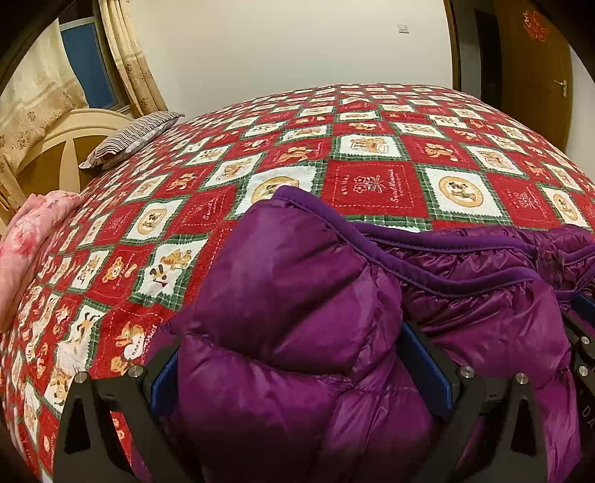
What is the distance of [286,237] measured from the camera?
76 mm

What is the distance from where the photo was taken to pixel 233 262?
2.79 inches

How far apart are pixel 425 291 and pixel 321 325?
56 mm

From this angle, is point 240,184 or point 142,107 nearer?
point 240,184

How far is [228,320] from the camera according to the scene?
0.219 feet

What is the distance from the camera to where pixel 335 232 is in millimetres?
89

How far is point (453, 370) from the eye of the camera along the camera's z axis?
61 mm

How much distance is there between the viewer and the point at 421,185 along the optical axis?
0.19m

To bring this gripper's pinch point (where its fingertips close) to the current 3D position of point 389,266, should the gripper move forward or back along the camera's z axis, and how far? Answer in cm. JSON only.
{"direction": "back", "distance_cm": 3.2}

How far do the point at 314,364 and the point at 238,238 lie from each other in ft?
0.17

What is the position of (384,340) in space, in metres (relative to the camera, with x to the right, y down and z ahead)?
(0.035, 0.035, 0.085)

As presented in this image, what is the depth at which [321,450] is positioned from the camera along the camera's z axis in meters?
0.06

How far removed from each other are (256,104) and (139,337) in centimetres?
85.6

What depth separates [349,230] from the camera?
0.09 m

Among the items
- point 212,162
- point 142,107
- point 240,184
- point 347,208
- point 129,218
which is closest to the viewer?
point 347,208

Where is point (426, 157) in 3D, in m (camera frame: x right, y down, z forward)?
(0.152, -0.118, 0.225)

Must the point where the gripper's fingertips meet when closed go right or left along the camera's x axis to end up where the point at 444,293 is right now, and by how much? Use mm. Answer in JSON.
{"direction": "right", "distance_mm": 69}

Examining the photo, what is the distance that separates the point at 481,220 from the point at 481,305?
111 mm

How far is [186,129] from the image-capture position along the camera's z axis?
0.78 meters

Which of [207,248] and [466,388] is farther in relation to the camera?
[207,248]

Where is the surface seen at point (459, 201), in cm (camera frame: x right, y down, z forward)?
(14.8, -5.0, 17.0)

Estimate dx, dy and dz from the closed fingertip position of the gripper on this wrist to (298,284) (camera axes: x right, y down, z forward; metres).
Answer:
(0.000, -0.025, -0.057)

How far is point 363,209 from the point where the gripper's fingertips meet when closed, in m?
0.10

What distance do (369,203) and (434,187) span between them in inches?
2.93

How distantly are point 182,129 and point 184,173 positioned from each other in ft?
2.35

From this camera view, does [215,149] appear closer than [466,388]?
No

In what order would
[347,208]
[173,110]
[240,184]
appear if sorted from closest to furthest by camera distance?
[347,208] < [240,184] < [173,110]
